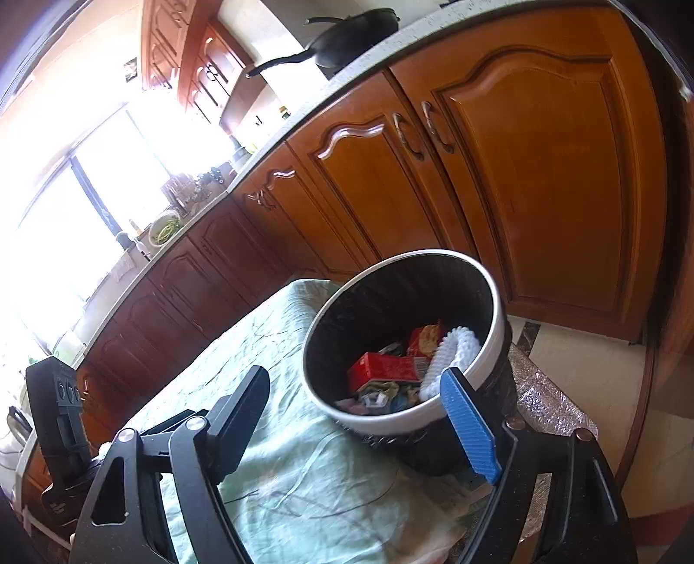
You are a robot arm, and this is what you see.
Camera-to-point <220, 289> range?
Answer:
152.3 cm
Camera-to-point <518, 446> range?
Answer:
6.3 cm
Camera-to-point <385, 109> range?
Answer:
44.3 cm
Camera-to-point <351, 317> range?
Answer:
33.2 cm
